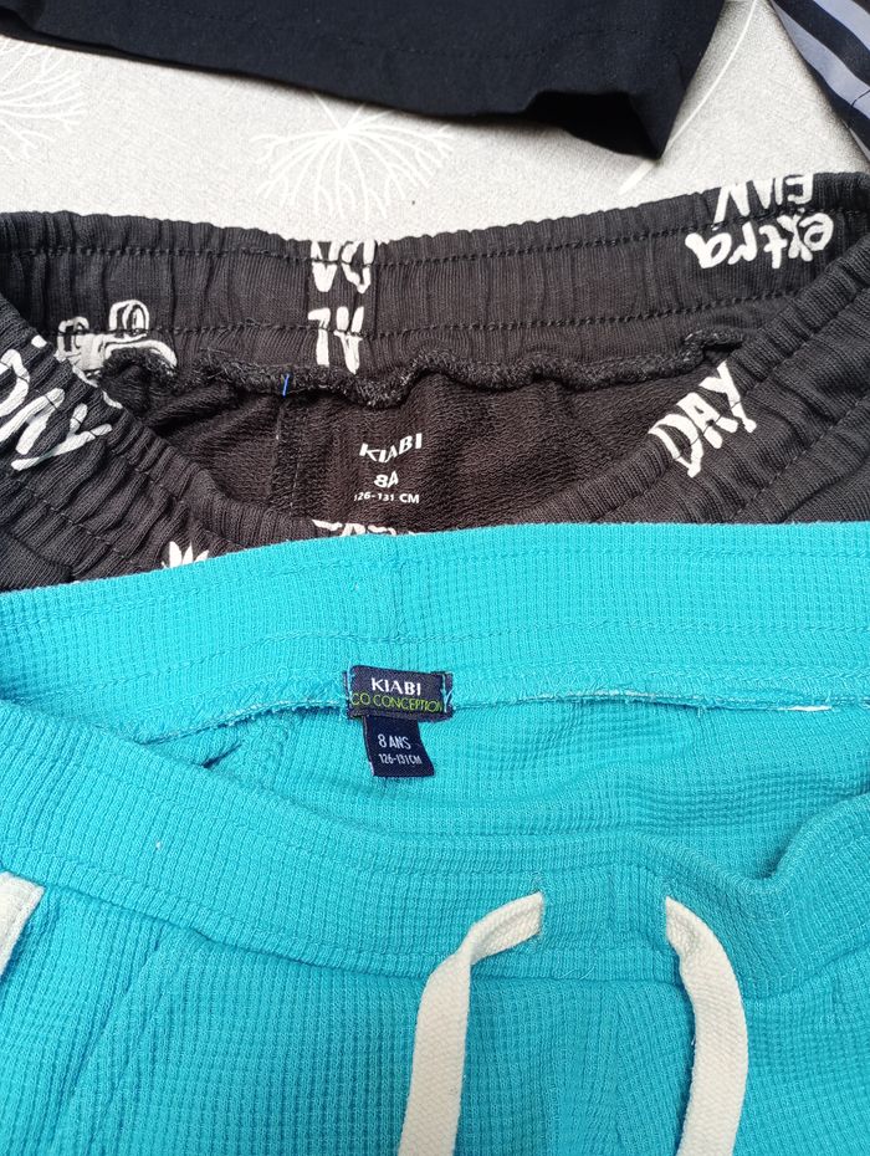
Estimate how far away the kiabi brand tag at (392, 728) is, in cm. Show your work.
Endpoints: (398, 669), (398, 778)
Actual size ≈ 3.2 cm
Size in the image = 778 - 669 = 109 px
Focal length ≈ 940 px
Depth = focal length * actual size / size in the image = 940 * 3.2 / 109 = 27.6 cm
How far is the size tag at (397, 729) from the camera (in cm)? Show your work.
Endpoints: (396, 669), (396, 778)
Actual size ≈ 3.2 cm
Size in the image = 778 - 669 = 109 px
Depth = focal length * actual size / size in the image = 940 * 3.2 / 109 = 27.6 cm
